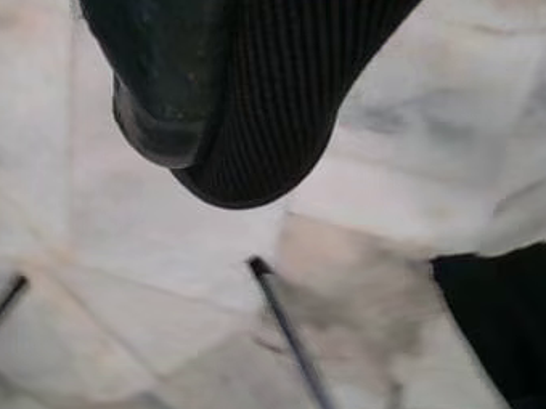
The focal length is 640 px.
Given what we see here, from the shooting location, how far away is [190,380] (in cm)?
116.3

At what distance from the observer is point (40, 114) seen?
829 millimetres

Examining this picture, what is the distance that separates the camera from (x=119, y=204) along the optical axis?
0.917 metres

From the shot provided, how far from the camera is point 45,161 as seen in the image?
34.18 inches

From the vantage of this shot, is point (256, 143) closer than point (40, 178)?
Yes

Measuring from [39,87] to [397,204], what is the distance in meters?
0.526

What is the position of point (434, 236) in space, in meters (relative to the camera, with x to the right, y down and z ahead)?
(0.239, 0.048, 0.986)

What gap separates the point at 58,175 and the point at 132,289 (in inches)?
9.30

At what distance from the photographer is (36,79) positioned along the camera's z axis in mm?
802

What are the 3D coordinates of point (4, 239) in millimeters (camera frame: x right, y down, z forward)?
(-412, 54, 937)

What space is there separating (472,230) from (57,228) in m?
0.623

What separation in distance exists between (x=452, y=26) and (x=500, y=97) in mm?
126

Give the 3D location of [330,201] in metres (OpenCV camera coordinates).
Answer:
(0.080, -0.005, 0.932)

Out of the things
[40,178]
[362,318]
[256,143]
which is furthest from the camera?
[362,318]

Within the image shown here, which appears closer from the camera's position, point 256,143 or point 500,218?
point 256,143

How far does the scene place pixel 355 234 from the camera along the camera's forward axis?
0.973 meters

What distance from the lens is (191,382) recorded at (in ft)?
3.816

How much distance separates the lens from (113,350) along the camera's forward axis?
109.9 cm

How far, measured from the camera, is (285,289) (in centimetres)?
103.0

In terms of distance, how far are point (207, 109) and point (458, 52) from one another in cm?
80.9

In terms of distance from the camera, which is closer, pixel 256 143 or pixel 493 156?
pixel 256 143

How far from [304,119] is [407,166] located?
85.9cm

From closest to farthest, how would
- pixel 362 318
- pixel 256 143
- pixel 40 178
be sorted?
1. pixel 256 143
2. pixel 40 178
3. pixel 362 318
